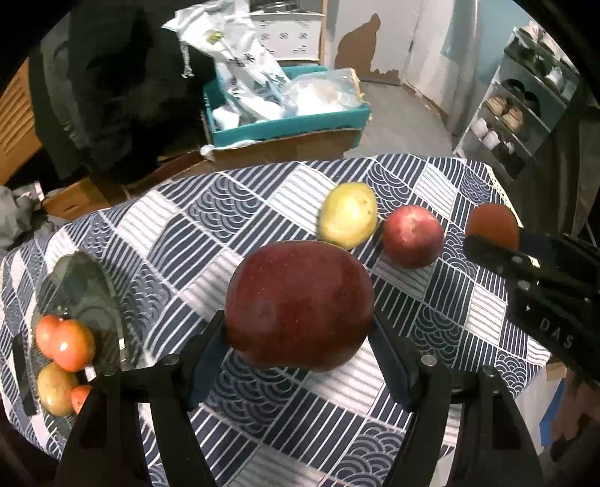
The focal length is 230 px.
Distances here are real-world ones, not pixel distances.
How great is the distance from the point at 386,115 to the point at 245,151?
1.051 metres

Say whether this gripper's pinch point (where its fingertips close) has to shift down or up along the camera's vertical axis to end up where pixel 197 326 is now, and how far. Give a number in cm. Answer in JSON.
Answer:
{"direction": "down", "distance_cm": 3.5}

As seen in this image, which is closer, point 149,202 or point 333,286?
point 333,286

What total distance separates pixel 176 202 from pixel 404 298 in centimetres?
29.3

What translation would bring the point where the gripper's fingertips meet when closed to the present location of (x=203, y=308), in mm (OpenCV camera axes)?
(-91, 19, 73)

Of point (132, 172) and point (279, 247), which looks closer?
point (279, 247)

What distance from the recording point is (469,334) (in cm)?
21.7

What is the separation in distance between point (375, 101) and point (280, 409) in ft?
5.034

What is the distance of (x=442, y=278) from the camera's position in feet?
0.828

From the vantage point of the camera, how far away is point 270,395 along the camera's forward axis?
0.181 m

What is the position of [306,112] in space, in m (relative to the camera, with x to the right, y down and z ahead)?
(0.016, -0.293, 0.419)

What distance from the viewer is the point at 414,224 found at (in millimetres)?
217

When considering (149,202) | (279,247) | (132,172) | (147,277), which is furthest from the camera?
(132,172)

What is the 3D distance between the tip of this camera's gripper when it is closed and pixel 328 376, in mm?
111

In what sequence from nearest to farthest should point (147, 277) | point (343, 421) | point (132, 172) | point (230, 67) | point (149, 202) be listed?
point (343, 421)
point (147, 277)
point (149, 202)
point (230, 67)
point (132, 172)

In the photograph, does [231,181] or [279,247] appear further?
[231,181]

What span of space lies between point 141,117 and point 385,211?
0.584 m

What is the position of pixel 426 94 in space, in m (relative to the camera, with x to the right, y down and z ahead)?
(0.942, -1.160, 1.191)

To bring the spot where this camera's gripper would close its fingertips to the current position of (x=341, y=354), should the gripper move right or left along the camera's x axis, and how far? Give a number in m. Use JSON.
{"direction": "right", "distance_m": 0.019}

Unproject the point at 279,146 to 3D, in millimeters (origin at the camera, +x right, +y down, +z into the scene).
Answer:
(-38, -217, 435)

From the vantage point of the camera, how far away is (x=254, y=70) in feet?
1.149

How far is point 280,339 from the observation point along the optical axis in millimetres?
85

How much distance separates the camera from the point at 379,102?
1137 mm

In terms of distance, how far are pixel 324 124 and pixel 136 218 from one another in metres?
0.388

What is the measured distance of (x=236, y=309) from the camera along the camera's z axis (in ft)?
0.296

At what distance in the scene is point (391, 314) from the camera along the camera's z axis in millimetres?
232

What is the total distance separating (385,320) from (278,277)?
0.053 metres
